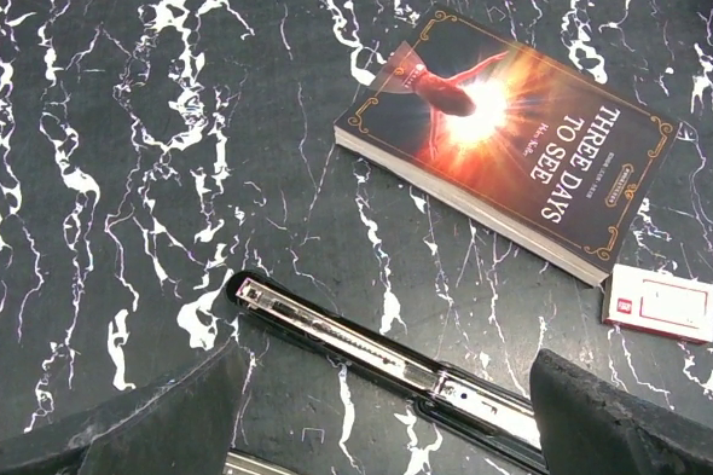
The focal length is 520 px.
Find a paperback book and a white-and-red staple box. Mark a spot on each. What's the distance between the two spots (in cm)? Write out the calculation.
Paperback book: at (510, 137), depth ≈ 36.9 cm
White-and-red staple box: at (661, 302), depth ≈ 33.7 cm
Difference in the image plane ≈ 14.8 cm
Depth difference = 36.9 - 33.7 = 3.2 cm
Total distance = √(difference in the image plane² + depth difference²) = √(14.8² + 3.2²) = 15.1 cm
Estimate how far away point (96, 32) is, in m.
0.41
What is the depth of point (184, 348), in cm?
33.7
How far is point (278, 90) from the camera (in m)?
0.39
